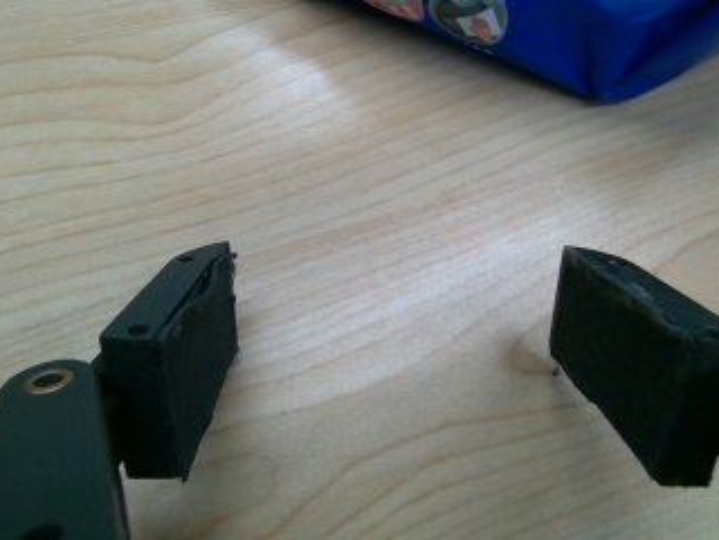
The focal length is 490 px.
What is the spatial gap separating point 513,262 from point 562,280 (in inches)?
1.25

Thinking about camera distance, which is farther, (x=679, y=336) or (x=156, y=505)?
(x=156, y=505)

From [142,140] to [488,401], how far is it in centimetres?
10.8

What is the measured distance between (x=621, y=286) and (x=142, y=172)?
11.1cm

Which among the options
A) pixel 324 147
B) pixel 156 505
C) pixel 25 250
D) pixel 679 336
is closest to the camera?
pixel 679 336

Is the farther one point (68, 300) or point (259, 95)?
point (259, 95)

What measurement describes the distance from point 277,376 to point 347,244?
3.6 cm

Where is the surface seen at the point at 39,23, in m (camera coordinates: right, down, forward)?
(-0.099, -0.076, 0.146)

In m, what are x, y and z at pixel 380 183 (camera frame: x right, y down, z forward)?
(0.005, -0.023, 0.127)

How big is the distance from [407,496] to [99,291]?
0.260 feet

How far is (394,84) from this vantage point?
0.472ft

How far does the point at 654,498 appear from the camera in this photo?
9.7 centimetres

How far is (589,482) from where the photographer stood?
97 millimetres

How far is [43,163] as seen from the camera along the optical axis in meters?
0.122

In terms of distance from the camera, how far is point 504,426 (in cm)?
10.1

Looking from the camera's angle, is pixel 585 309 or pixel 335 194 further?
pixel 335 194

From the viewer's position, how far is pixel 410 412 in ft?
0.332

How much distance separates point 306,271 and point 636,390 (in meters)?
0.070

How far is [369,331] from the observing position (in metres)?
0.108

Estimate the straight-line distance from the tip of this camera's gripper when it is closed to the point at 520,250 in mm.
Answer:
35

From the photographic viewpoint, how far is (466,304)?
0.113 m

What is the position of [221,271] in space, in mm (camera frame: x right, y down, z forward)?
(-23, 0, 82)

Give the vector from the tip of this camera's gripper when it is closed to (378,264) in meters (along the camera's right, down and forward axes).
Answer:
(-0.002, -0.008, 0.003)

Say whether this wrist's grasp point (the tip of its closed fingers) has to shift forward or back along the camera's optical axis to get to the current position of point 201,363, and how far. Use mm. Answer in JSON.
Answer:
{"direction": "back", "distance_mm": 40}

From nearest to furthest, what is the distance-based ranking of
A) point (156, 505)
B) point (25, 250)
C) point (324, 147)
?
point (156, 505) → point (25, 250) → point (324, 147)

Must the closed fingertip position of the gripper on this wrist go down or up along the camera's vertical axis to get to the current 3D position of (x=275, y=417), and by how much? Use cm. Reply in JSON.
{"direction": "down", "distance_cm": 2.4}

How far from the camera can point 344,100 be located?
140mm
